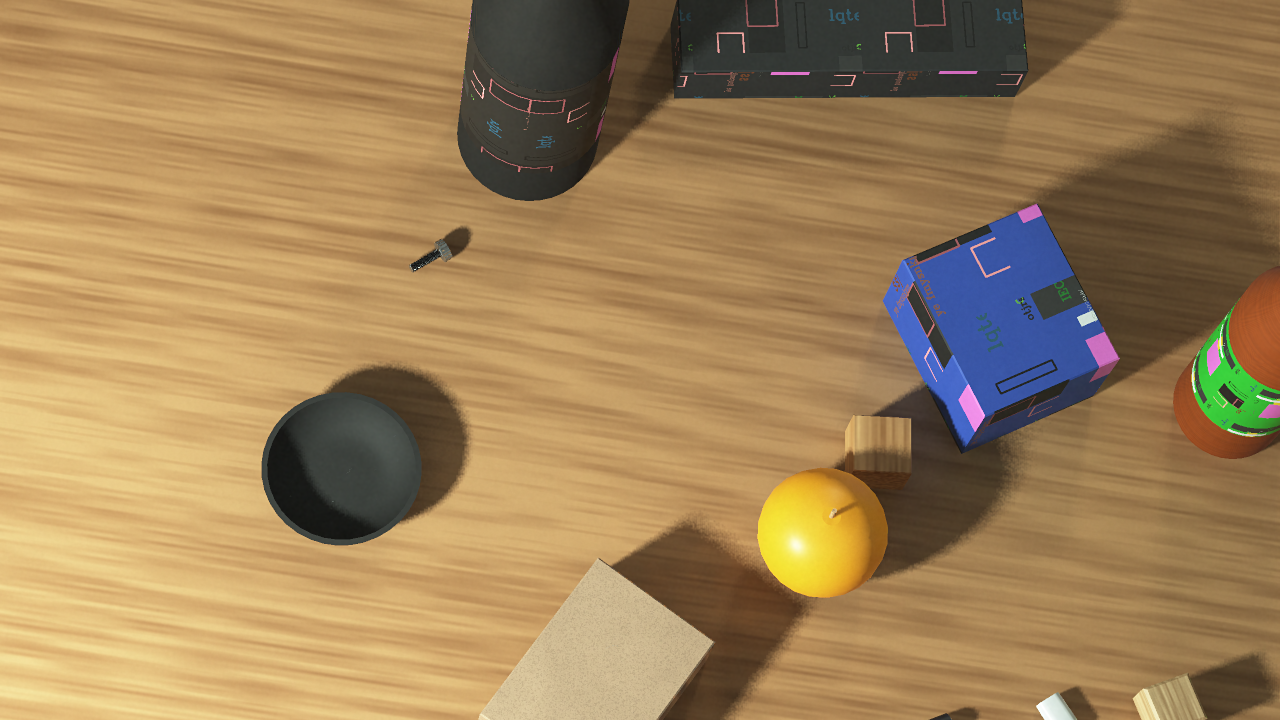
### I want to know how far the bolt near column 432, row 256 is from the camera. Round it. Don't use digits.
One hundred eighty-one centimetres.

### The box near column 847, row 48 is how far from the camera? Round it. Don't use digits.
One hundred eighty-three centimetres.

### The bowl near column 341, row 468 is how far from the camera? Round it. Don't use digits.
One hundred seventy-seven centimetres.

### What's the camera depth reading for the surface at column 467, row 93? Round it. Don't use digits.
One hundred seventy-six centimetres.

### What's the depth of the surface at column 517, row 596 in this frame? Round it. Don't use digits.
One hundred seventy-six centimetres.

### Find the distance between the surface at column 1215, row 577 and the camera. Round it. Don't use digits.
One hundred eighty centimetres.

